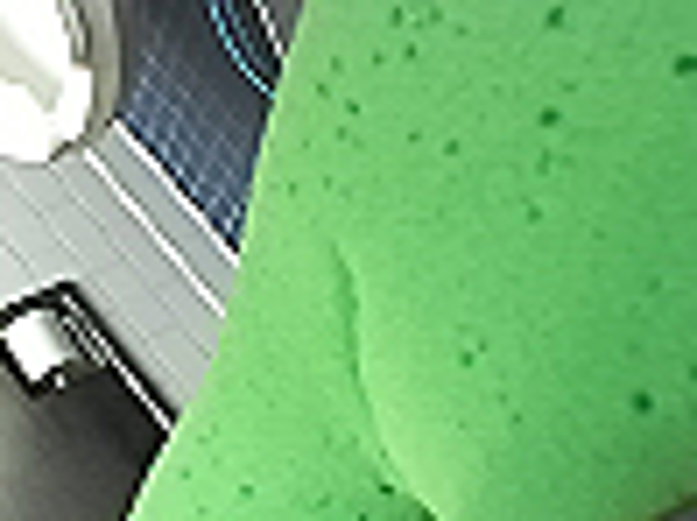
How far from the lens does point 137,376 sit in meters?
1.029

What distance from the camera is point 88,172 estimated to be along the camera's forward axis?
1228 millimetres

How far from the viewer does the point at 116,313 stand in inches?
42.43

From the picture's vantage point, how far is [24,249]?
1.091 metres

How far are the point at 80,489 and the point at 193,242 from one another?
0.480 metres

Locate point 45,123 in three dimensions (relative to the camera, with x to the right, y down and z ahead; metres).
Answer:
(-0.341, -0.155, 0.713)

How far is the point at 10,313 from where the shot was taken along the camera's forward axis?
1016mm

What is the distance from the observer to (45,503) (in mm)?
891

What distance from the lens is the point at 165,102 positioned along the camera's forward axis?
3.762ft

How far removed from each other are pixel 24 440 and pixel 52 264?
0.311 metres

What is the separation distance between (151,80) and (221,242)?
32.2 centimetres

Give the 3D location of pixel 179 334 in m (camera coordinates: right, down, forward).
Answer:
(-0.295, 0.130, 1.094)

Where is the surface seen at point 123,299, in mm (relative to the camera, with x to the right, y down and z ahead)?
(-394, 68, 1096)

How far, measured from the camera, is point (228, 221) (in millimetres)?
1163

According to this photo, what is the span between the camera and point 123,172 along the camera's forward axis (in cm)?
124.4

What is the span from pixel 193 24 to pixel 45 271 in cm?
48.8

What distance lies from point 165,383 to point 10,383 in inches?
8.95

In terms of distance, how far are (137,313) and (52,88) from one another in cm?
43.5
